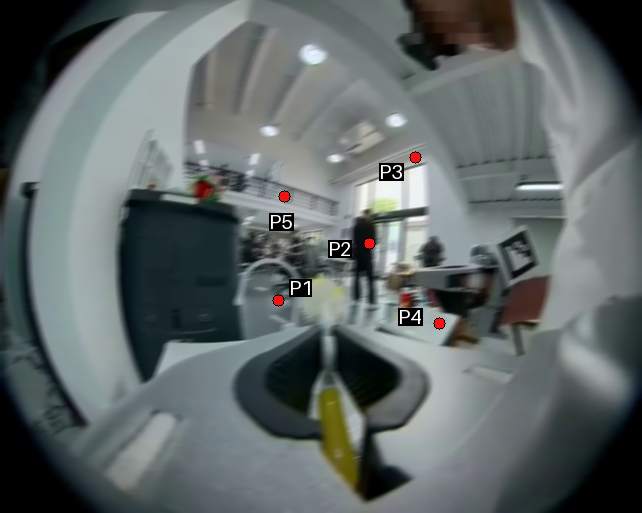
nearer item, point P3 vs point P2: point P2
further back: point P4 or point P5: point P5
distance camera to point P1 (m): 2.41
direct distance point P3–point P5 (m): 4.94
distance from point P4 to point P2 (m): 1.62
